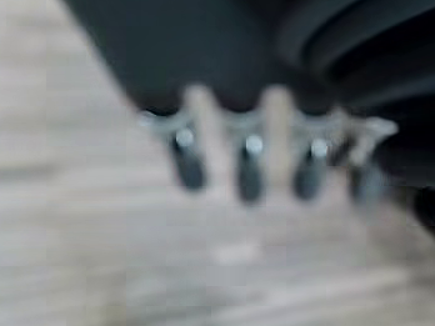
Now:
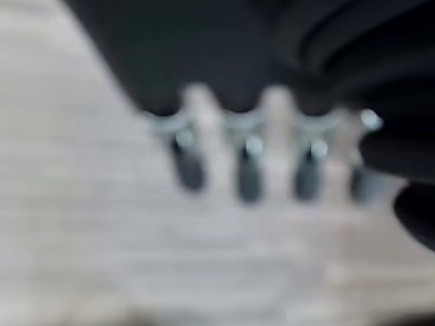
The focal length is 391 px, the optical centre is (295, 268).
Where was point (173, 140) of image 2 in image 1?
on the gripper
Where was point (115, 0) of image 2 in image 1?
on the gripper
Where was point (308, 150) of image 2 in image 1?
on the gripper
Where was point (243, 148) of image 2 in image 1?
on the gripper
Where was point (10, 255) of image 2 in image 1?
out of view
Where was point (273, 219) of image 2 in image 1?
out of view
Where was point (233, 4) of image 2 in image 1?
on the gripper
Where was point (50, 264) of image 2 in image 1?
out of view
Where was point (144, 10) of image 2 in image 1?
on the gripper
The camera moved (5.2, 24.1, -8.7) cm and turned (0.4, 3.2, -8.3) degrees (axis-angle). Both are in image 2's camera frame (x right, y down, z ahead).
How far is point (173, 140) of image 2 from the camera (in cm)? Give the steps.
In image 1: it moves with the camera, so can't triangulate
Depth by eye: about 13.4 cm
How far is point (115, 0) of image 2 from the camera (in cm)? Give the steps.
In image 1: it moves with the camera, so can't triangulate
Depth by eye: about 7.9 cm
